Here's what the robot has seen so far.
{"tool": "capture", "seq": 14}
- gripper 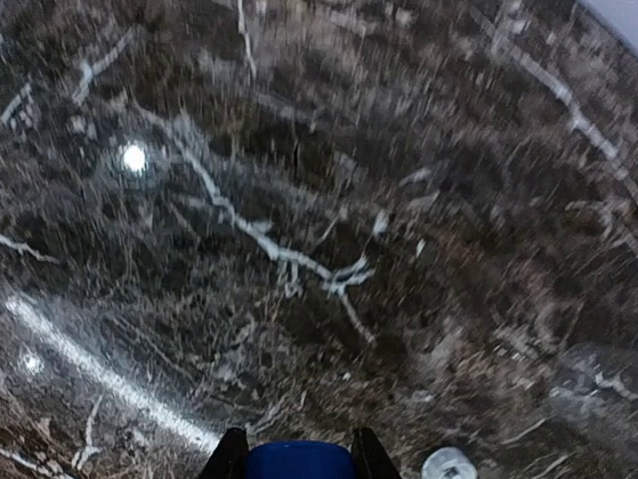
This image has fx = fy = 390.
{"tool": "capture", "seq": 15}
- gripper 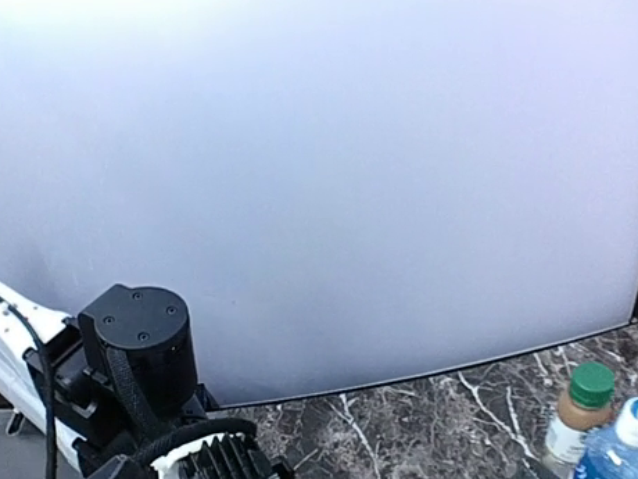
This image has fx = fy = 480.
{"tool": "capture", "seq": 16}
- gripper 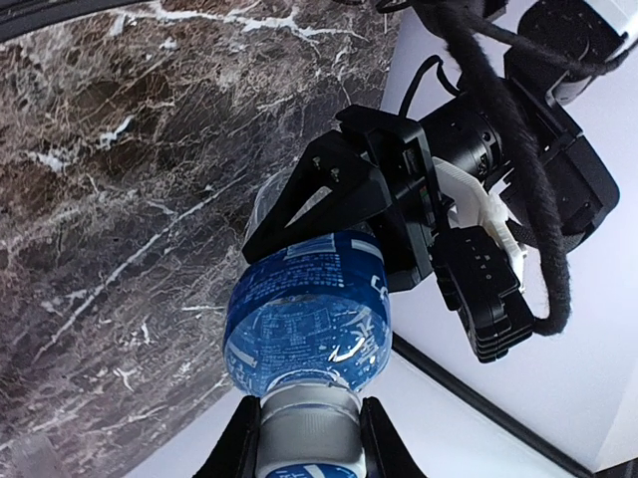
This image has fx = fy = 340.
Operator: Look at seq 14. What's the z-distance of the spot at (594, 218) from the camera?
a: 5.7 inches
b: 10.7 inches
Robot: b
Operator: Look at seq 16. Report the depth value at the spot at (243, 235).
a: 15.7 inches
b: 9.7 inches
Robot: a
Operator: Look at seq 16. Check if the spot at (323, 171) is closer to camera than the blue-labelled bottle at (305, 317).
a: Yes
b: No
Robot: b
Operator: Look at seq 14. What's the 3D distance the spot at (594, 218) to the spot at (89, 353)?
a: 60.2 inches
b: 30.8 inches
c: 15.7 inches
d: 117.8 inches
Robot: c
